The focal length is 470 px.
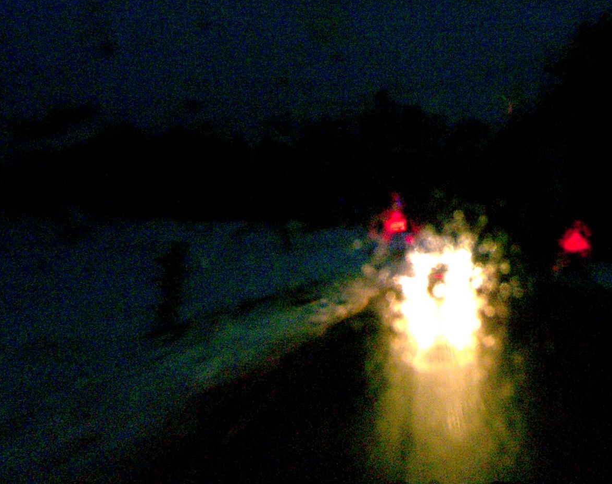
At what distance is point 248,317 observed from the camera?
9960 mm

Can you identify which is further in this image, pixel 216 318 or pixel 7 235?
pixel 7 235

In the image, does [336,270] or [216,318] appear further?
[336,270]

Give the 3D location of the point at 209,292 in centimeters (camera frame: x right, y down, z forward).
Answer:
(-249, 140, 1418)

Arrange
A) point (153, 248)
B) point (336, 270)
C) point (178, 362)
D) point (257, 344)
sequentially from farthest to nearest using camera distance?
point (153, 248) → point (336, 270) → point (257, 344) → point (178, 362)

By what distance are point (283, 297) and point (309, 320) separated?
2840 mm

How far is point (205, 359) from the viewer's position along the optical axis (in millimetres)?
6969

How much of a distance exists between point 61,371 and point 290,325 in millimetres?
3764

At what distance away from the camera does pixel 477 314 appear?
1122cm

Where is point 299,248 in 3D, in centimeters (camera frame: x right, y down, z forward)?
(-15, 47, 3286)

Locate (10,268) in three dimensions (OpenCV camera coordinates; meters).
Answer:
(-9.58, 0.91, 18.79)

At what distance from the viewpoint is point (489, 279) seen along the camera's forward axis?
22.7m

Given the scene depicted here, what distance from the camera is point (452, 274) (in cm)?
1695

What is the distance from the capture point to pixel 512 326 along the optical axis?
377 inches

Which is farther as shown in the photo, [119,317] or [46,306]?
[46,306]

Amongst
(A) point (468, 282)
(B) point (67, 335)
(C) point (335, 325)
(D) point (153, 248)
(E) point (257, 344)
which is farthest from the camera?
(D) point (153, 248)

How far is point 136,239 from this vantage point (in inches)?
1361

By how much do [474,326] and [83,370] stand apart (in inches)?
272

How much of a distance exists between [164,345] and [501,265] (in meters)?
33.7

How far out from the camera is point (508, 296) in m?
15.4

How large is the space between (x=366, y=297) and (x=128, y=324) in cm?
674

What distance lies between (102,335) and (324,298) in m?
5.78

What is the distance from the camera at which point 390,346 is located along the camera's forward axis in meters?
7.64
